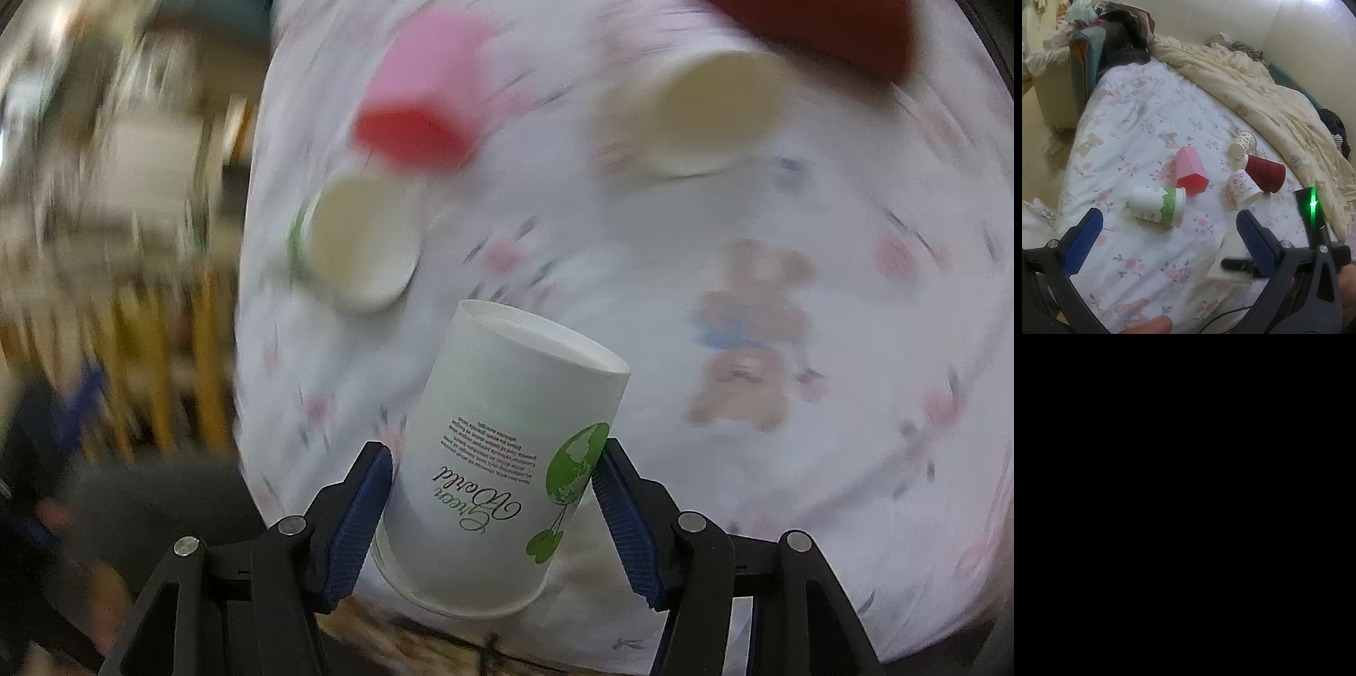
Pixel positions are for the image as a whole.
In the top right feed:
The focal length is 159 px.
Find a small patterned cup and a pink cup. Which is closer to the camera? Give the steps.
Small patterned cup: pixel (1243, 144), depth ~ 40.3 cm
Pink cup: pixel (1190, 170), depth ~ 28.6 cm
Depths: 28.6 < 40.3
Closer to the camera: pink cup
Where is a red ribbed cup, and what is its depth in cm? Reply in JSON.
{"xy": [1266, 172], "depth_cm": 34.7}
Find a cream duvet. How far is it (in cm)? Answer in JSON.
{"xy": [1258, 84], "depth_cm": 76.4}
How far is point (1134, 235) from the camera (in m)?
0.24
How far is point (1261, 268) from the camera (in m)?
0.06
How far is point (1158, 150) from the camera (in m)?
0.38
